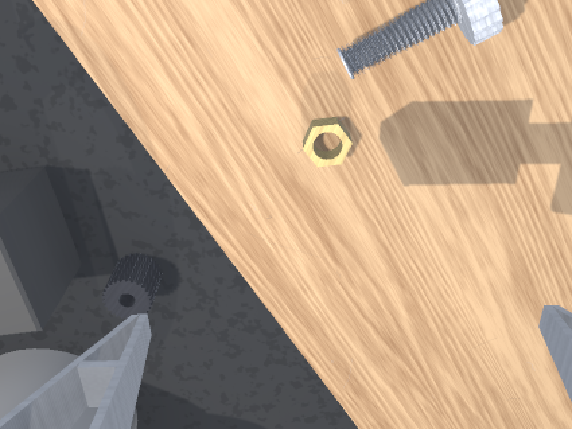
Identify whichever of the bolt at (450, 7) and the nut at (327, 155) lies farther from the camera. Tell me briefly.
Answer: Farther: the nut
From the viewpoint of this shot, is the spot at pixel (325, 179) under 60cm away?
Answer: yes
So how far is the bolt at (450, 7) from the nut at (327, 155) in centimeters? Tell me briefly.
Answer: Roughly 6.9cm.
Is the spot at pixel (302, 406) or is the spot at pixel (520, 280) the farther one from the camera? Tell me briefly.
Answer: Farther: the spot at pixel (302, 406)
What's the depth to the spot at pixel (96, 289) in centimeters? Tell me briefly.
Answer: 25.7cm, roughly.
